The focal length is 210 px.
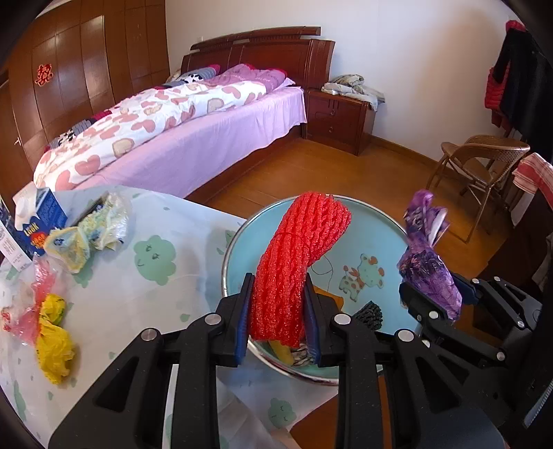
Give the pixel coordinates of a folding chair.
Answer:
[484, 162]

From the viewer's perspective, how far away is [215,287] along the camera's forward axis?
0.639 ft

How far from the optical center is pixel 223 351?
63mm

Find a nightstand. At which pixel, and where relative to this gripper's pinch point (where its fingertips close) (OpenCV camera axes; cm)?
(339, 117), offset (49.2, -90.2, 135.6)

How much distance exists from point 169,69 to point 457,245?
14.220 ft

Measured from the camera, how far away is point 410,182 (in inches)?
53.86

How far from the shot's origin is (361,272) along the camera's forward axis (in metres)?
0.315

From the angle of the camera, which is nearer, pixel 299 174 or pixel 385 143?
pixel 299 174

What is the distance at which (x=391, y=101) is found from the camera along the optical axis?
1443 millimetres

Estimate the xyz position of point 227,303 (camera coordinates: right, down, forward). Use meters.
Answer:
(-0.023, 0.035, 0.091)

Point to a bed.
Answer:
[207, 138]

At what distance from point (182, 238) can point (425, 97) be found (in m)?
2.033

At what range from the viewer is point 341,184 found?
1.330m

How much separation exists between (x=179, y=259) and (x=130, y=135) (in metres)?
0.896

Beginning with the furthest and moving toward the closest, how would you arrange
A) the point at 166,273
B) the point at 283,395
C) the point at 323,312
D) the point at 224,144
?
the point at 224,144 → the point at 283,395 → the point at 166,273 → the point at 323,312

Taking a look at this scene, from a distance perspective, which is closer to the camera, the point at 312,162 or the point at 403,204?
the point at 403,204

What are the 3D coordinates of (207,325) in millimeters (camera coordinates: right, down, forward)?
(-26, 37, 72)

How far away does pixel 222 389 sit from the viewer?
0.119 m

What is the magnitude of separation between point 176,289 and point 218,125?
3.448 ft

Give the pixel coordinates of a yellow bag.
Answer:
(52, 345)

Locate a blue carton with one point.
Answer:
(38, 221)

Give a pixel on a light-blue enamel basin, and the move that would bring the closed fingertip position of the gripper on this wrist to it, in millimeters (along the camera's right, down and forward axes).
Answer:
[380, 235], offset (137, -24, 128)

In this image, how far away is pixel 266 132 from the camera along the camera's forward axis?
4.449 ft
